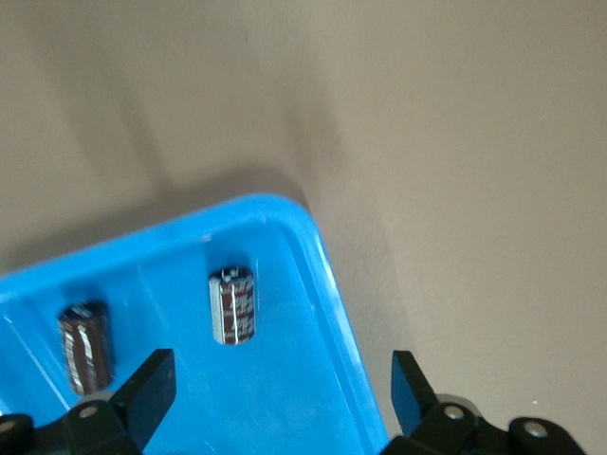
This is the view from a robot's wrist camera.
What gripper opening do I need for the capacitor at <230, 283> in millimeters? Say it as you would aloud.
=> twenty-nine millimetres
